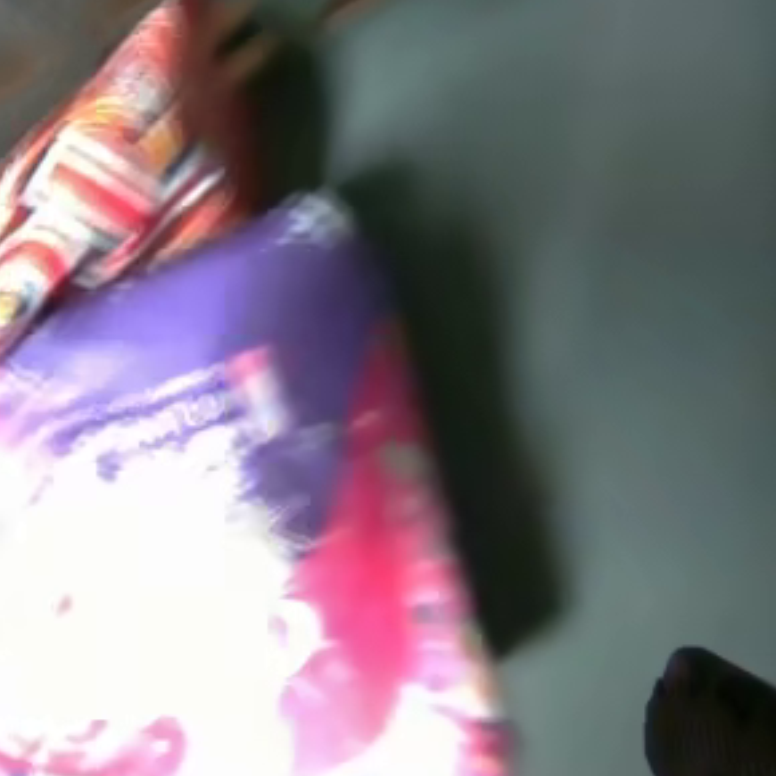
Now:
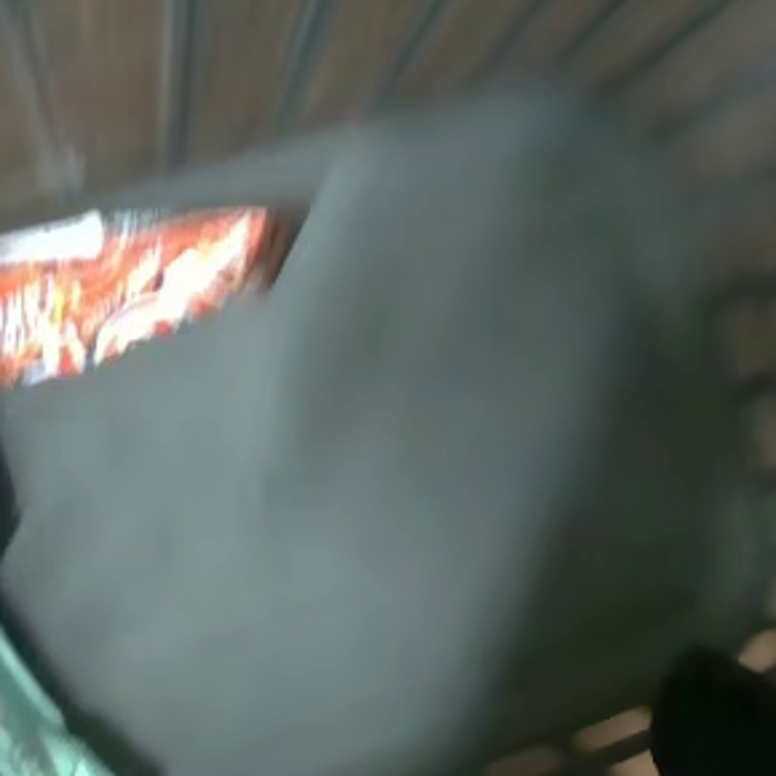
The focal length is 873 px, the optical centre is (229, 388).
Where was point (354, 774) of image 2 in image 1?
out of view
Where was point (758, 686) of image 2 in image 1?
on the gripper
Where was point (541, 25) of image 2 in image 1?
out of view
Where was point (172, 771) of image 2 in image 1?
out of view
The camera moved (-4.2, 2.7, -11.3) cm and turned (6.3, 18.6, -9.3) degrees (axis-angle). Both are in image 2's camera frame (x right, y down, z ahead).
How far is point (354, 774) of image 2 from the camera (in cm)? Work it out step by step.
Match in image 1: out of view, so can't triangulate
Depth by eye ≈ 30.7 cm
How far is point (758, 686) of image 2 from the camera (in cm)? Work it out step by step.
Match in image 1: it moves with the camera, so can't triangulate
Depth by eye ≈ 8.1 cm
